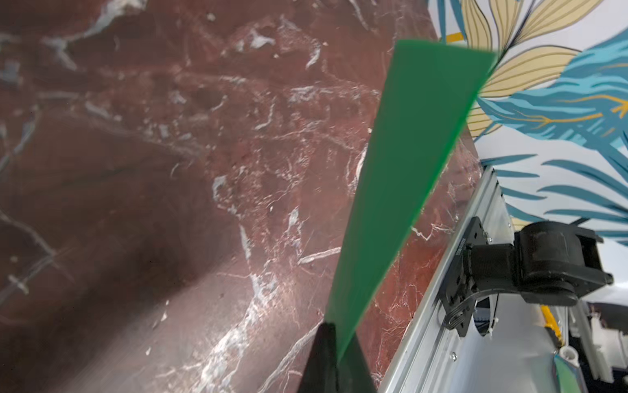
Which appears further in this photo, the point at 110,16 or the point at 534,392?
the point at 534,392

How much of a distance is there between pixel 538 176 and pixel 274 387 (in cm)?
66.6

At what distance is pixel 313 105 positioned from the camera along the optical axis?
0.26 meters

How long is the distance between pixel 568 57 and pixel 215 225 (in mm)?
657

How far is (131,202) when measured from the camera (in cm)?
15.7

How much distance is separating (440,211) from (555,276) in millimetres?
149

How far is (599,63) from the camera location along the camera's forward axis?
1.423 feet

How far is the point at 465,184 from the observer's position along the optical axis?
49.0 centimetres

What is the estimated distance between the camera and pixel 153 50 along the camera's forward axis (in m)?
0.17

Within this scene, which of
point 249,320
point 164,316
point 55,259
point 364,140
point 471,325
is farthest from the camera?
point 471,325

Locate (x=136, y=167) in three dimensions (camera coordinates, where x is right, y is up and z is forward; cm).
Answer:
(-9.8, 1.6, 16.1)

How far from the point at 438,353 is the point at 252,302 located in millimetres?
259

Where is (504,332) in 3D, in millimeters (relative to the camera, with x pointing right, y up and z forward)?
(338, -224, 472)

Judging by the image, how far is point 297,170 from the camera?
0.23m

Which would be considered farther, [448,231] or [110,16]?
[448,231]

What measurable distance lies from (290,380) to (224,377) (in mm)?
50

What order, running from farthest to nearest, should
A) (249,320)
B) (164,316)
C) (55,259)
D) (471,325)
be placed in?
(471,325) → (249,320) → (164,316) → (55,259)

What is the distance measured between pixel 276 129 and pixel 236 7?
9.8 centimetres

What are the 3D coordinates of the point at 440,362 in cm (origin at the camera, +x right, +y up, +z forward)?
(15.3, -18.5, 32.8)

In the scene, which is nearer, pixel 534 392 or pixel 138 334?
pixel 138 334

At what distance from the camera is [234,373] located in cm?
17.8

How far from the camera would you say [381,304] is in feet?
0.91

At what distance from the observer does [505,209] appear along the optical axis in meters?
0.62
